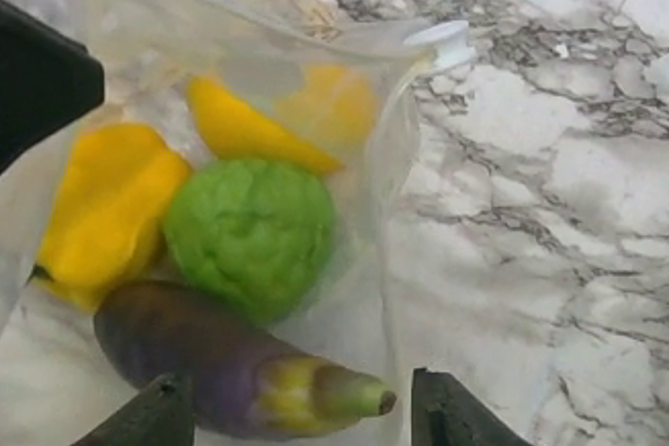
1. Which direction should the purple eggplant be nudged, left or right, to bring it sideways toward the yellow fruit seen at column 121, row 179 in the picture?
left
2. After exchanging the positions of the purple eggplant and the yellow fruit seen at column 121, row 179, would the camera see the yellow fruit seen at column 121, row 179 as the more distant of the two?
no
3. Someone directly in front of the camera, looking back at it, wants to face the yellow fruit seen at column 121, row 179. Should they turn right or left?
right
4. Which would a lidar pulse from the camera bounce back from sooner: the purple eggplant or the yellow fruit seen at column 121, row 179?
the purple eggplant
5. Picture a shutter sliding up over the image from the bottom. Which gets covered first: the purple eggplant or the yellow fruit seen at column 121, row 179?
the purple eggplant
